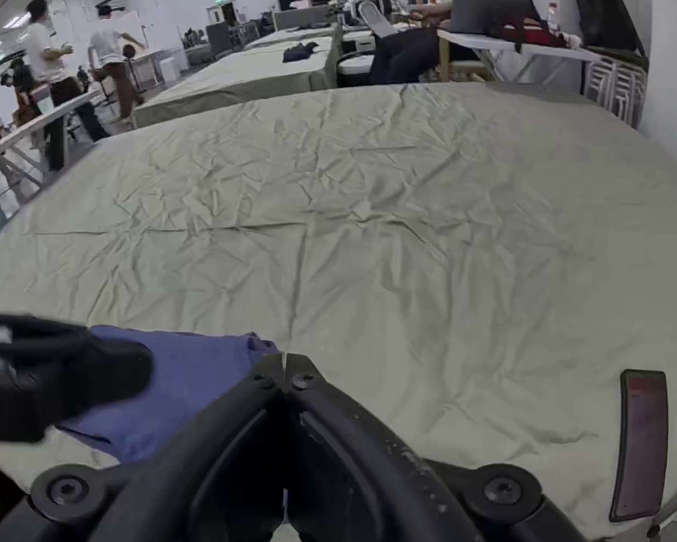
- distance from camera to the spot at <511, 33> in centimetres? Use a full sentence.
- The spot at <511, 33> is at a depth of 77.0 centimetres.
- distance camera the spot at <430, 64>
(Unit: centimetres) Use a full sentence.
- The estimated depth of the spot at <430, 64> from the camera is 131.8 centimetres.
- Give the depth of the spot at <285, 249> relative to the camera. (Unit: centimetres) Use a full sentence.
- Along the camera's viewing axis, the spot at <285, 249> is 43.5 centimetres out.
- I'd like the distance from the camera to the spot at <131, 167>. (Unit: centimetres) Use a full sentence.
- The spot at <131, 167> lies at roughly 70.4 centimetres from the camera.
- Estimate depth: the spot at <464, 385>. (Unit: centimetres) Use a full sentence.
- The distance between the lens and the spot at <464, 385> is 28.3 centimetres.
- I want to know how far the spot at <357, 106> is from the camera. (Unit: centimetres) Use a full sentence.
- In this image, the depth of the spot at <357, 106> is roughly 79.6 centimetres.
